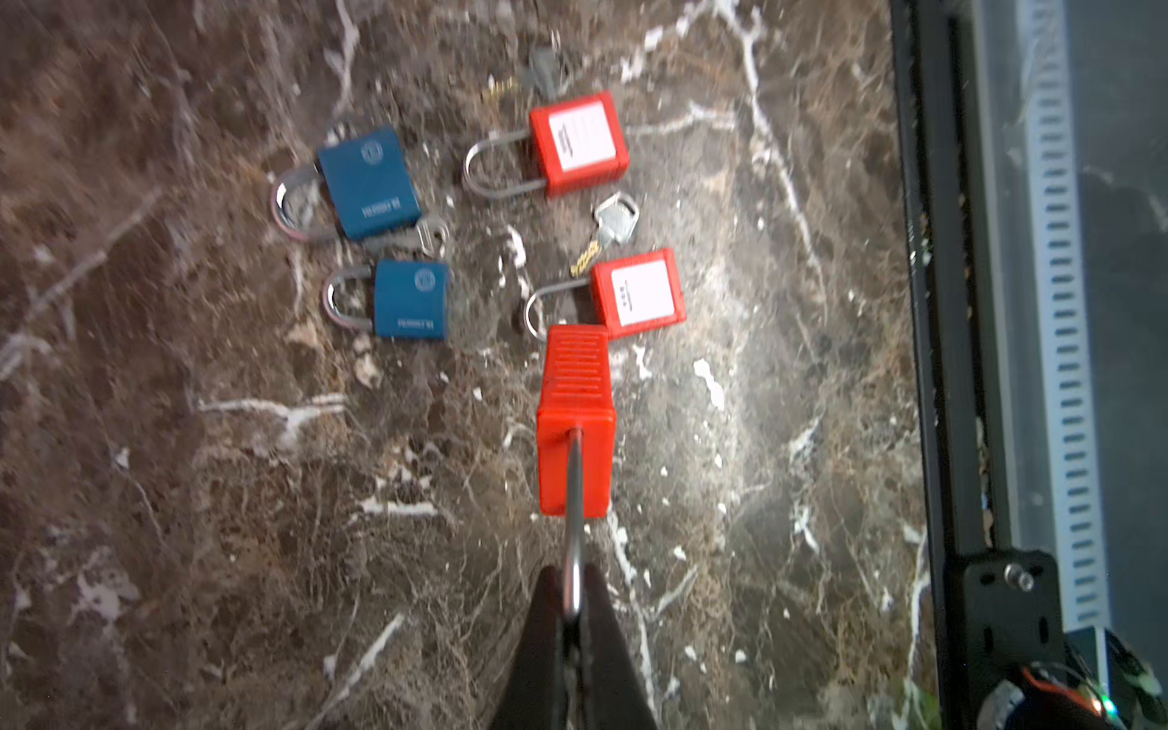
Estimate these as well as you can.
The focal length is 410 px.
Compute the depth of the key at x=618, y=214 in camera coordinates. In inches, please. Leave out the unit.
9.3
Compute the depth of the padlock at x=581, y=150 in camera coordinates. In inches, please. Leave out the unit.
8.5
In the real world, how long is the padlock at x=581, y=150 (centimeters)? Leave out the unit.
8.9
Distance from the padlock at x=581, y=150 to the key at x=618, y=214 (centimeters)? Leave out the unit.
3.9
